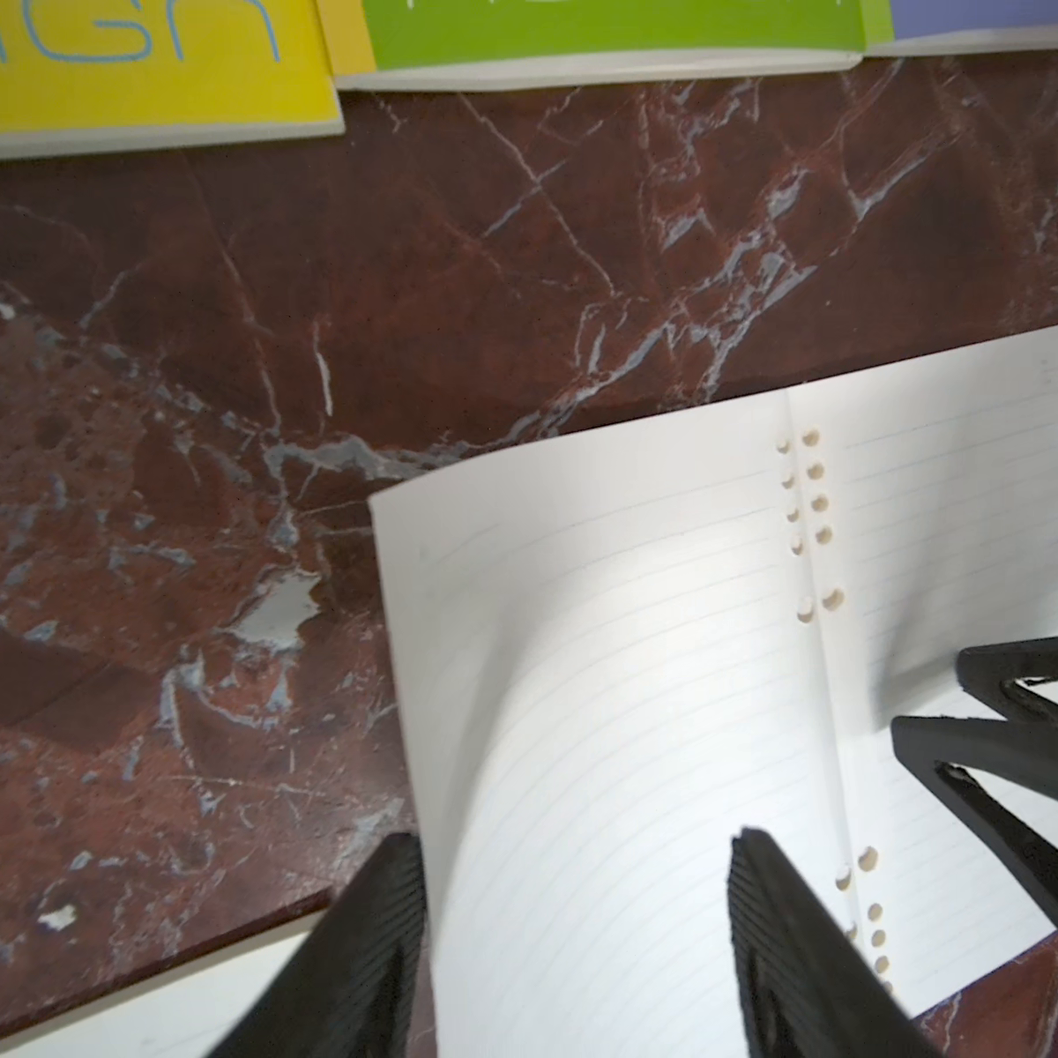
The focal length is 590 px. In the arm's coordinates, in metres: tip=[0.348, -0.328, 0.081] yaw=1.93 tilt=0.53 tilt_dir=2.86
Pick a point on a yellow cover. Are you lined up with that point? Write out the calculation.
Yellow cover: at (85, 56)
Where the gripper would land: (498, 717)
Gap right in the picture ≈ -0.082 m
Gap up in the picture ≈ 0.138 m
Picture right, in the arm's axes = (cos(yaw), sin(yaw)) = (cos(1.93), sin(1.93)) = (-0.352, 0.936)
Picture up, in the arm's axes = (-sin(yaw), cos(yaw)) = (-0.936, -0.352)
Move = gap right · picture right + gap up · picture up = -0.082 · (-0.352, 0.936) + 0.138 · (-0.936, -0.352) = (-0.100, -0.125) m
Target = tip + move = (0.348, -0.328) + (-0.100, -0.125) = (0.248, -0.453) m
Length of the move = √((-0.100)² + (-0.125)²) = 0.160 m
Lined up (within 0.02 m)? 0.160 ≥ 0.02, so no
